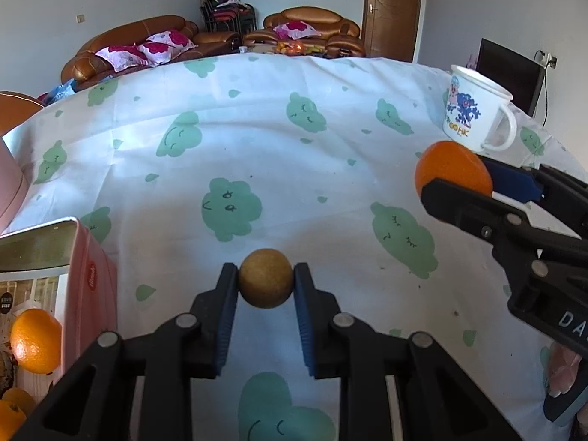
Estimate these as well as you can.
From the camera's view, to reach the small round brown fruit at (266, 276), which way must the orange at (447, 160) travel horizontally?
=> Left
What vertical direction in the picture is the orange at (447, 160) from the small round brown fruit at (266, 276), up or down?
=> Up
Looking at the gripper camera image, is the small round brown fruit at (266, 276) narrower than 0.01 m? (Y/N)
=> N
